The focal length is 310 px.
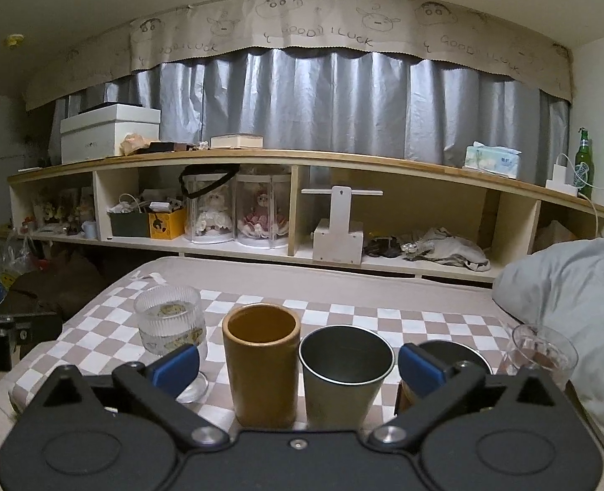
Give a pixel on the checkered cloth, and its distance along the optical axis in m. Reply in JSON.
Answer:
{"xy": [420, 326], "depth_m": 0.466}

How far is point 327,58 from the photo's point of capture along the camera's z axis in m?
0.97

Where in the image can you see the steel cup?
(345,380)

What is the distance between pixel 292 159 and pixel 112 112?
0.62 meters

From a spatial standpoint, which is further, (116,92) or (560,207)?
(116,92)

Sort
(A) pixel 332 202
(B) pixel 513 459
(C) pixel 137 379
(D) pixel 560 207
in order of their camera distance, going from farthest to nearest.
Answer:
(D) pixel 560 207 > (A) pixel 332 202 > (C) pixel 137 379 > (B) pixel 513 459

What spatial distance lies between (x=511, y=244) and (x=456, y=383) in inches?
38.74

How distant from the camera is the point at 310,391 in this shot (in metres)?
0.24

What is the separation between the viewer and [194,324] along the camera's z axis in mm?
285

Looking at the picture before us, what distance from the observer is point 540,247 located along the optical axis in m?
0.83

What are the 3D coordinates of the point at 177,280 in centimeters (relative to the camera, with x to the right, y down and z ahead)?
(-30.6, 8.3, 72.1)

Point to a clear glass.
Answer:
(545,353)

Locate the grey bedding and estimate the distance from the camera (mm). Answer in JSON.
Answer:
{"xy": [566, 288], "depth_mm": 474}

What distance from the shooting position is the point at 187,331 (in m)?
0.28

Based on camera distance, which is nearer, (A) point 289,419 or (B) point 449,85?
(A) point 289,419

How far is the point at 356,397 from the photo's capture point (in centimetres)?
22.3

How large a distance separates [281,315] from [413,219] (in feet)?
2.74

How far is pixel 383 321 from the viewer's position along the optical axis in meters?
0.48

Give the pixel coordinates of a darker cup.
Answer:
(453, 357)

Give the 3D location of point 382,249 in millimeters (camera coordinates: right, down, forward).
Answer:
(235, 10, 886)

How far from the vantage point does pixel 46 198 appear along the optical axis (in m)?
1.13

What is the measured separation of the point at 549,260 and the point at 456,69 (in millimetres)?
748

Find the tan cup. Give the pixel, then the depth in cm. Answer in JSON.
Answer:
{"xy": [260, 363], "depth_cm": 24.3}
